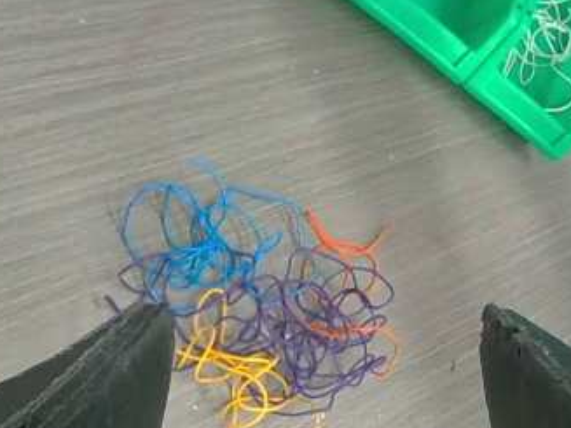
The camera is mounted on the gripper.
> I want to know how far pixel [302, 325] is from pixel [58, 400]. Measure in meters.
0.404 m.
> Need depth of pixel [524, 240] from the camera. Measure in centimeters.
60.6 cm.
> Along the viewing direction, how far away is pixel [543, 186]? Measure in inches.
24.8 in.
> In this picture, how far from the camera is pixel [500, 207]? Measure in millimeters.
600 mm.
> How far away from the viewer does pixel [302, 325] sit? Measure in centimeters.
49.2 cm.
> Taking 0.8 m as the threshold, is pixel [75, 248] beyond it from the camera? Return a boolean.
False
